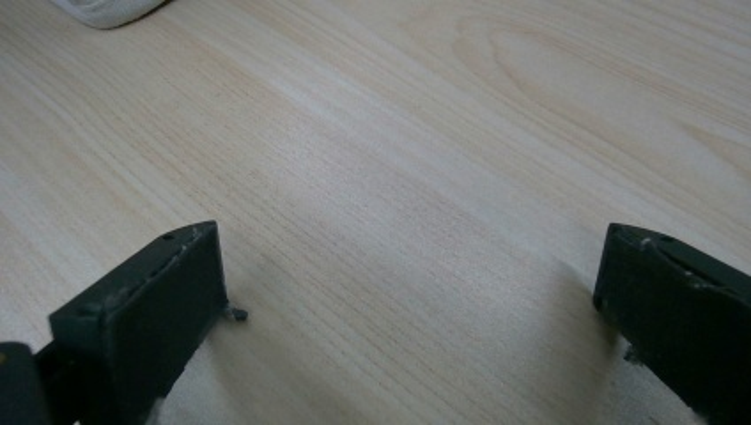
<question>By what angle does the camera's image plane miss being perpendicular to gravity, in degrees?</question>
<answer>26°</answer>
